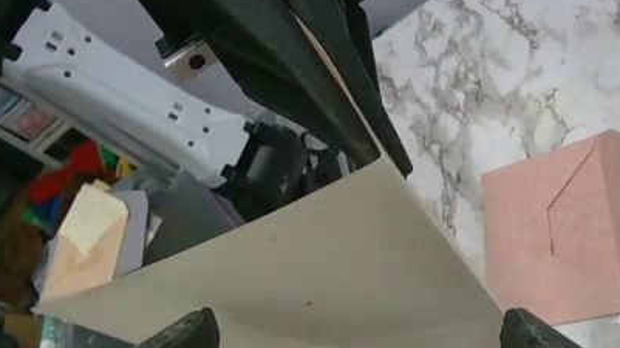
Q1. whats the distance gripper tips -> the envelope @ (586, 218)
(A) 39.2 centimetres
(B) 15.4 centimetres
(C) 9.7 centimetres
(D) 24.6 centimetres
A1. A

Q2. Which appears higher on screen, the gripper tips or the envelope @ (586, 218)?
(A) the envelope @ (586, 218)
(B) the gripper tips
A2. A

